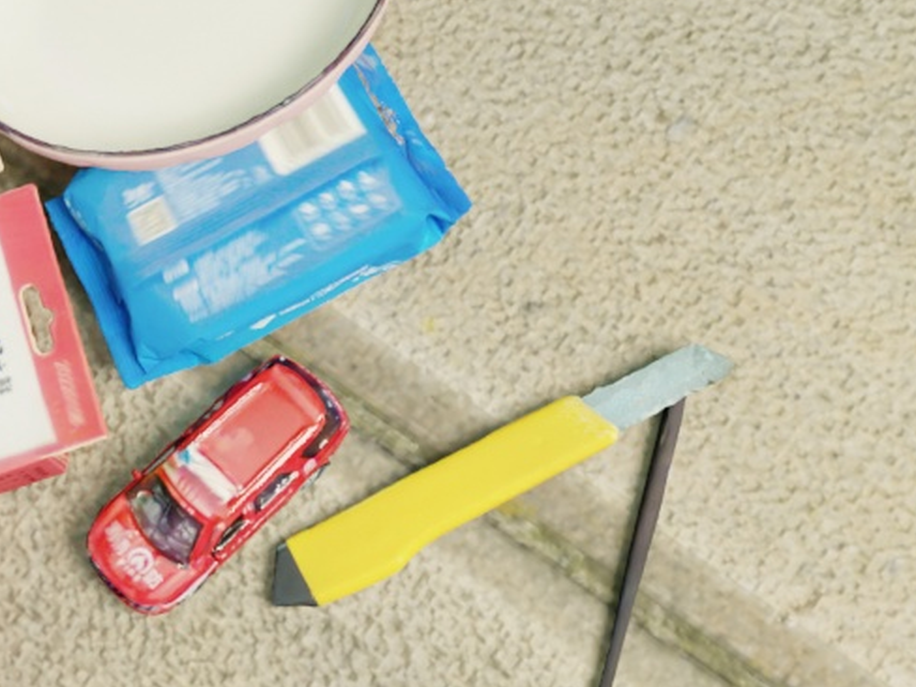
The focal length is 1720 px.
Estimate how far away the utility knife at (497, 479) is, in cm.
68.7
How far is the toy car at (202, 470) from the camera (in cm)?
68.9
